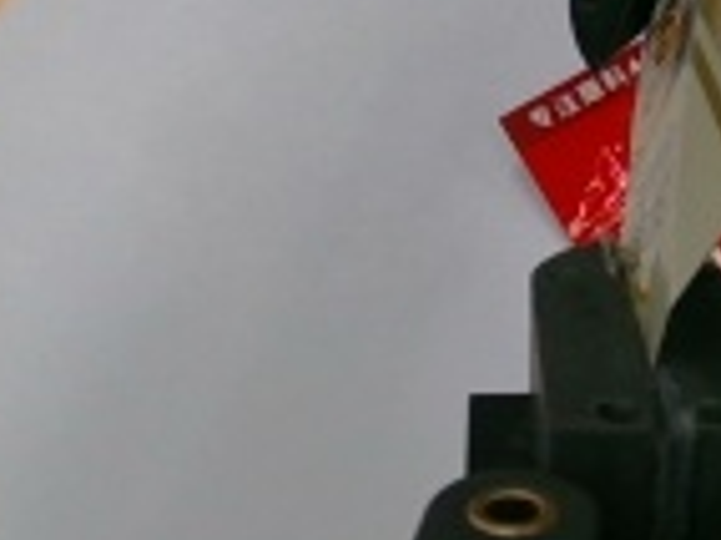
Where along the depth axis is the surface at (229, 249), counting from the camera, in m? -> 0.381 metres.
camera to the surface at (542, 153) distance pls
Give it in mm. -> 346 millimetres.
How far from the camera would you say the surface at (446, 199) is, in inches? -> 14.4 inches.
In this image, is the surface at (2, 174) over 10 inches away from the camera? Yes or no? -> Yes.
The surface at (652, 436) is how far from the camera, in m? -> 0.080 metres.
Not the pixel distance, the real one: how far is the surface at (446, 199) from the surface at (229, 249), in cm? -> 7.6 centimetres.
